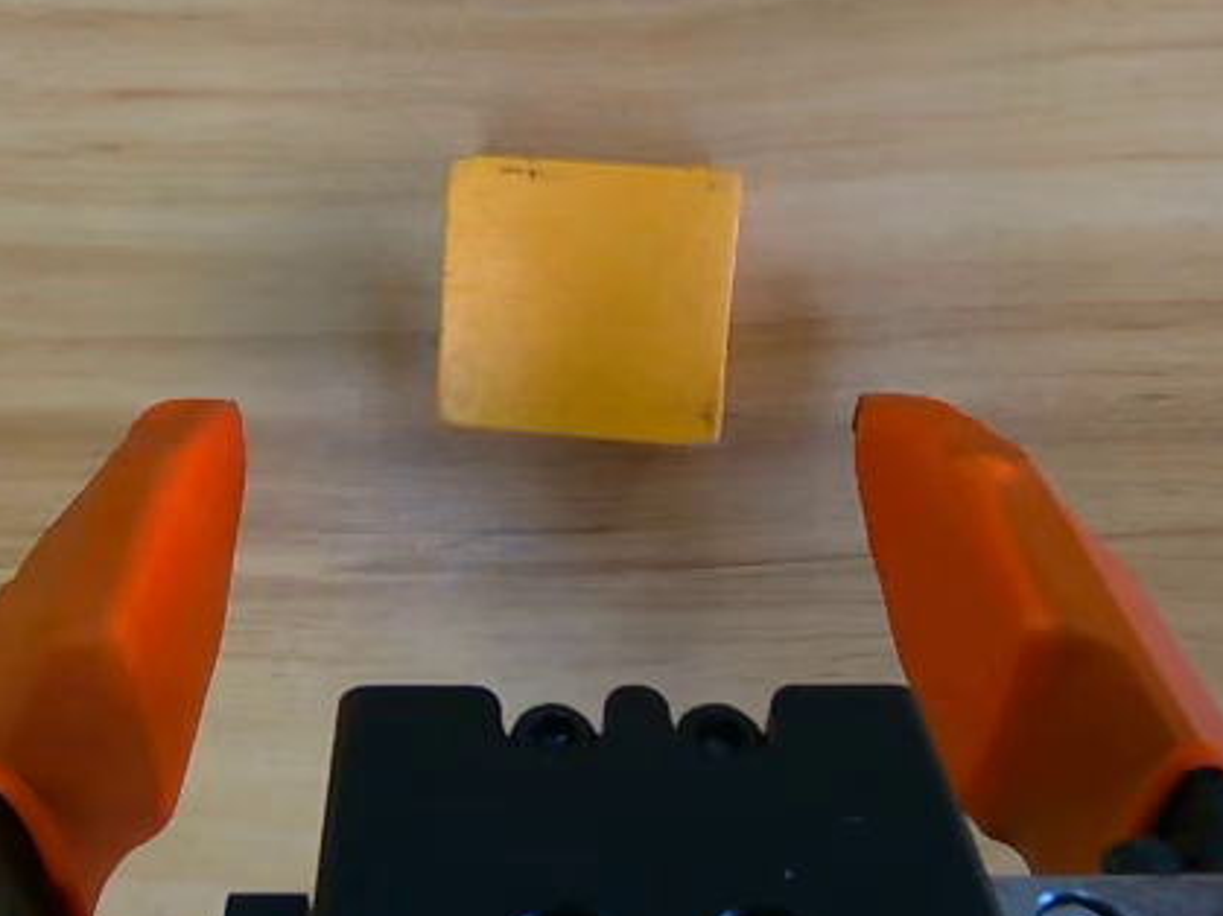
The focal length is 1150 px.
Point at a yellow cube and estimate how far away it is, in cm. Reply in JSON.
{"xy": [585, 313], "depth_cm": 16.0}
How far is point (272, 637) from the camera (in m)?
0.214
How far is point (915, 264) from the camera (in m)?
0.193
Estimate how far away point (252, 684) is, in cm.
21.6
